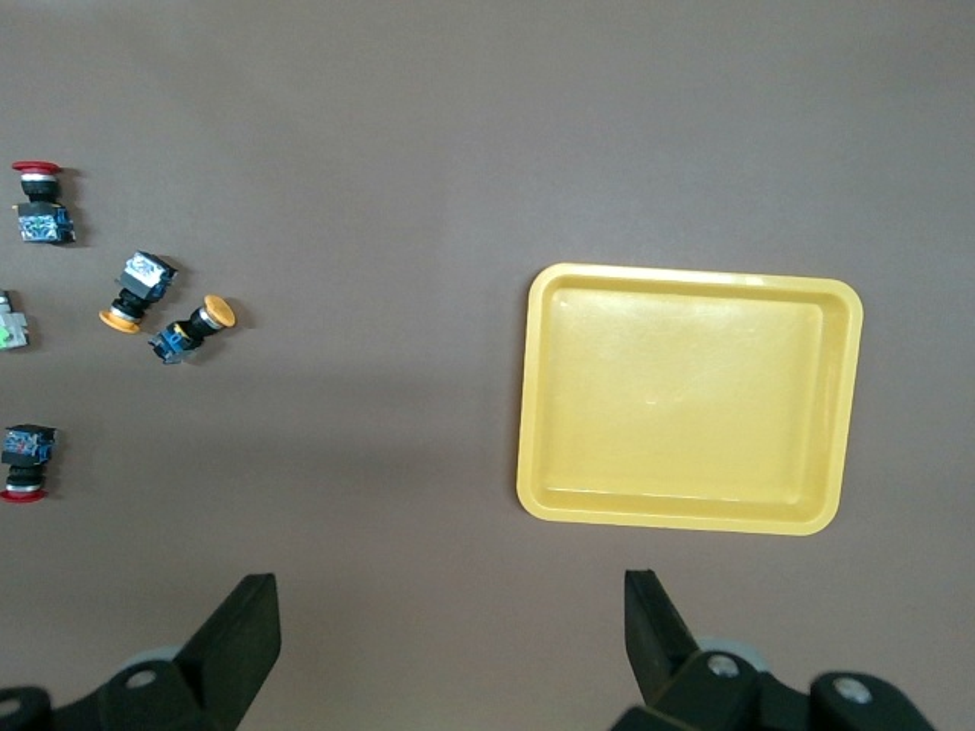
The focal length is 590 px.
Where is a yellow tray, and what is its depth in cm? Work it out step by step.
Position in the image: (686, 276)
Opposite edges: (522, 390), (851, 409)
Size in the image = √((851 - 522)² + (409 - 390)²) = 330 px
Actual size ≈ 33.7 cm
Distance = focal length · actual size / size in the image = 590 · 33.7 / 330 = 60.3 cm
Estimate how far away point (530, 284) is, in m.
0.61
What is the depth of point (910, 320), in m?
0.61
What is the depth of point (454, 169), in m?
0.60
